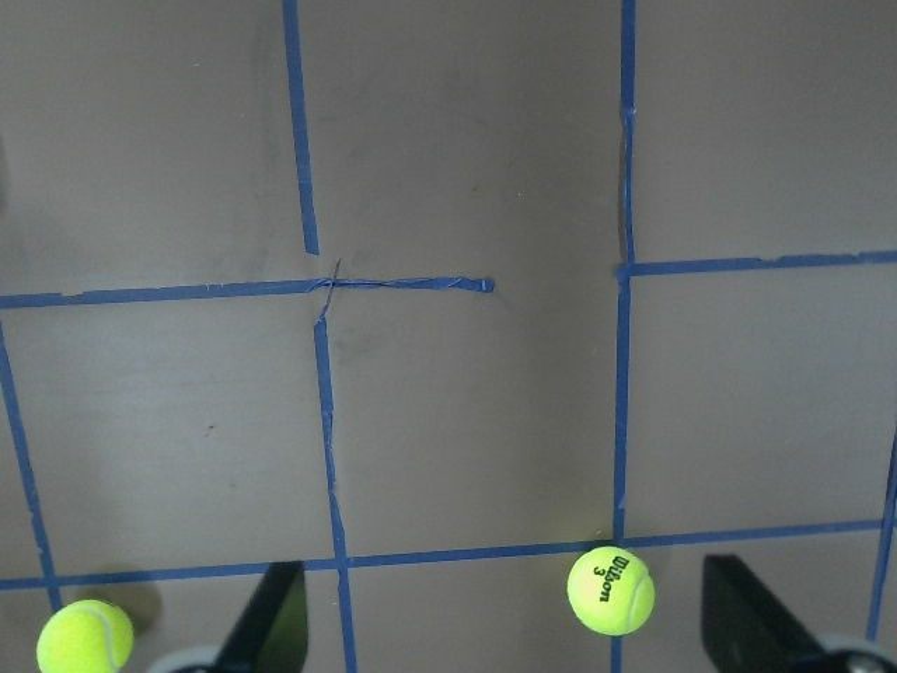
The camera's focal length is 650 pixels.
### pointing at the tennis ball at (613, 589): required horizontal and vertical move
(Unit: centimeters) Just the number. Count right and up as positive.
11.2, -17.4

